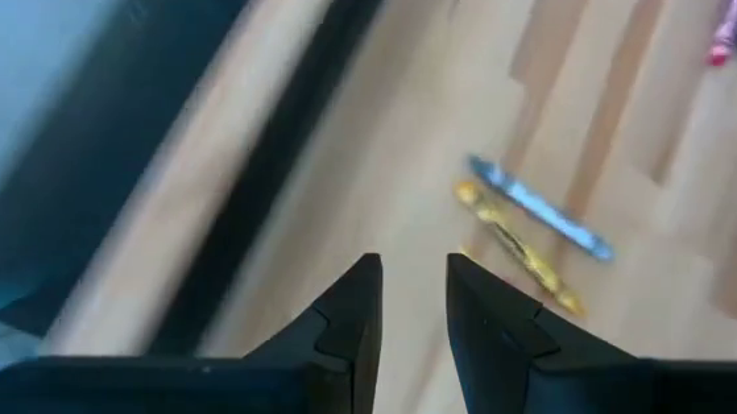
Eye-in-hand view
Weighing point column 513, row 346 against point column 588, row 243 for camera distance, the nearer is point column 513, row 346.
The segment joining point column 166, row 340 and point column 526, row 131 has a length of 18.3 cm.
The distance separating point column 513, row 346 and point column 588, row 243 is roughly 16.9 cm.
